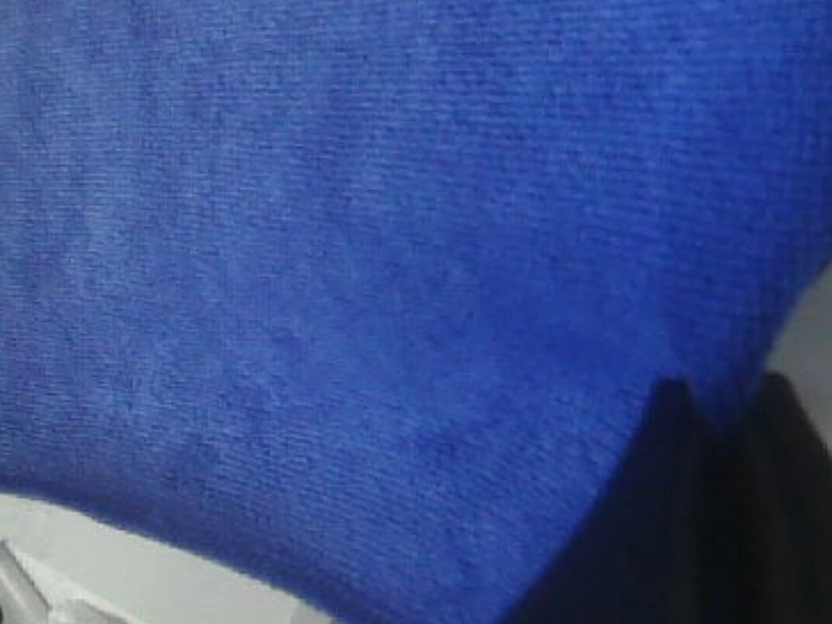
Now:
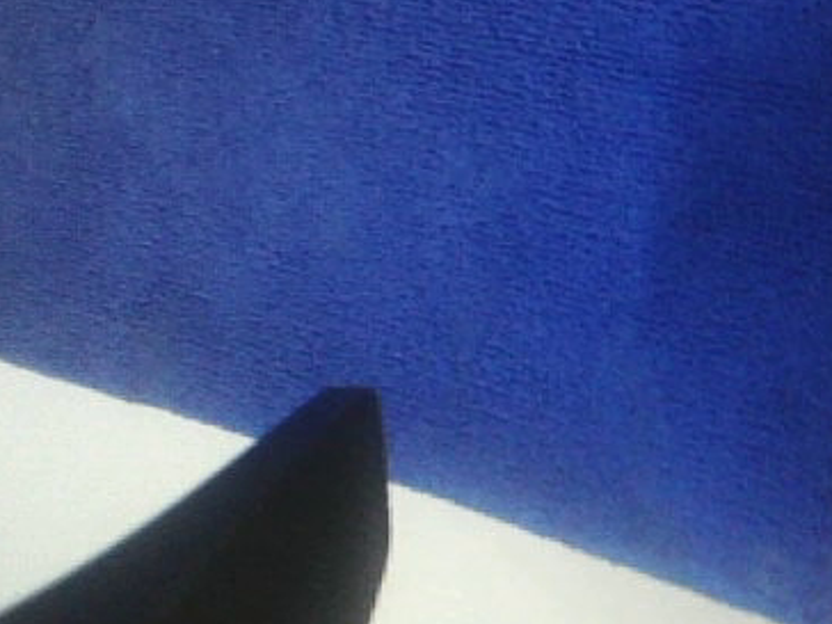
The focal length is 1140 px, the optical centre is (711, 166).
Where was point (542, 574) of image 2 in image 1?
out of view
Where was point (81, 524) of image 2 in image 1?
out of view
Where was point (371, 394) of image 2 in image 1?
on the gripper
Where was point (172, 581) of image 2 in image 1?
on the gripper
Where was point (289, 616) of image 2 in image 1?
on the gripper
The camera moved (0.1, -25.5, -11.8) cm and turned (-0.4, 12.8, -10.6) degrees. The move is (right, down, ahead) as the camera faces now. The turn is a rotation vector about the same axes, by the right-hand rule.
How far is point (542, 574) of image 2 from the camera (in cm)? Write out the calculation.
Match in image 1: out of view, so can't triangulate
Estimated depth ≈ 18.8 cm
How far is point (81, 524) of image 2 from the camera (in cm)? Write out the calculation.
Match in image 1: out of view, so can't triangulate
Estimated depth ≈ 22.6 cm
